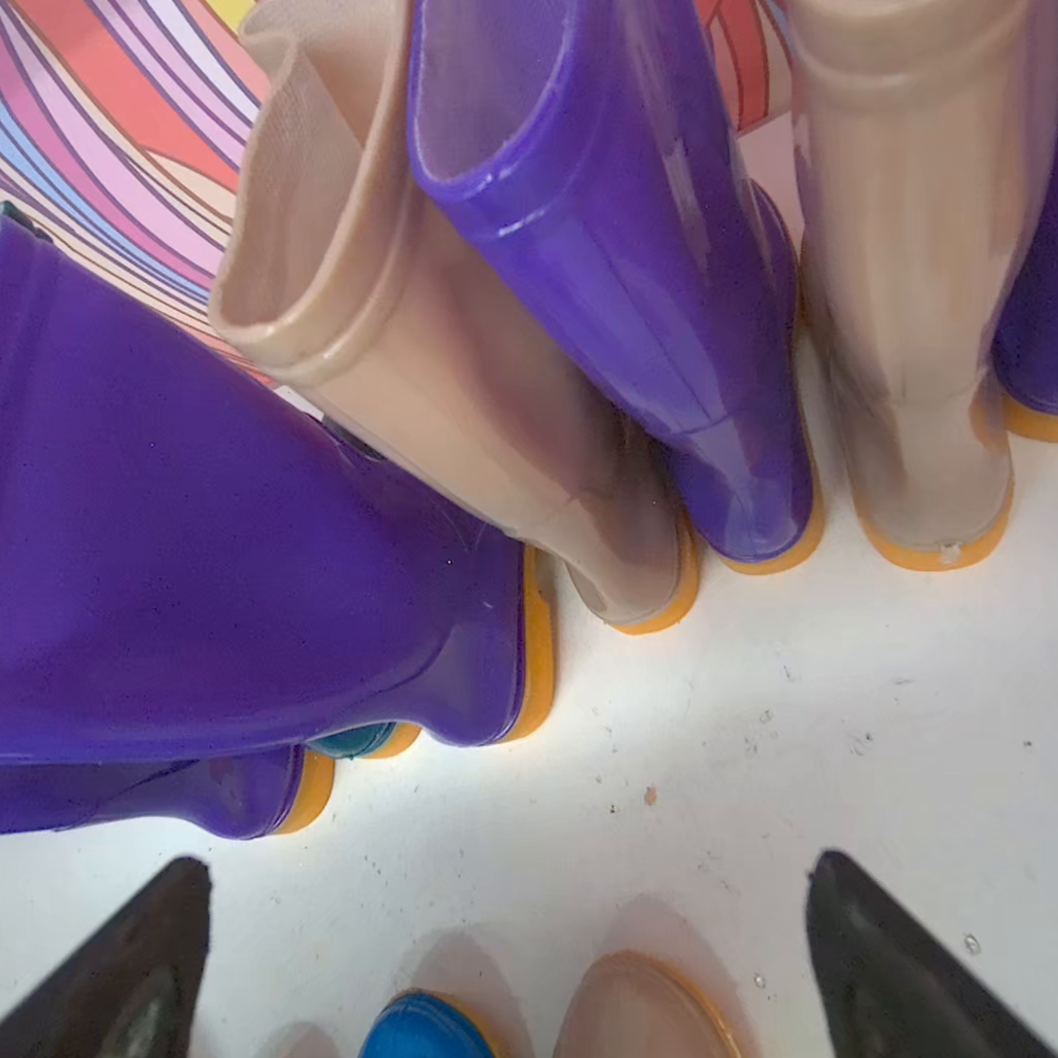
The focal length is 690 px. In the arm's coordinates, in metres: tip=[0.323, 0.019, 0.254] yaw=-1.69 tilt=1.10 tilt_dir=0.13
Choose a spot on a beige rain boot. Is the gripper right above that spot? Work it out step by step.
Beige rain boot: at (878, 56)
Spot straight below the gripper: (772, 958)
Error right in the picture ≈ 0.073 m
Error up in the picture ≈ 0.102 m
Picture right, in the arm's axes = (cos(yaw), sin(yaw)) = (cos(-1.69), sin(-1.69)) = (-0.119, -0.993)
Picture up, in the arm's axes = (-sin(yaw), cos(yaw)) = (0.993, -0.119)
Move = error right × picture right + error up × picture up = 0.073 × (-0.119, -0.993) + 0.102 × (0.993, -0.119) = (0.093, -0.085) m
Goal = tip + move = (0.323, 0.019) + (0.093, -0.085) = (0.416, -0.066) m
Length of the move = √(0.093² + (-0.085)²) = 0.126 m
Lined up (within 0.02 m)? 0.126 ≥ 0.02, so no
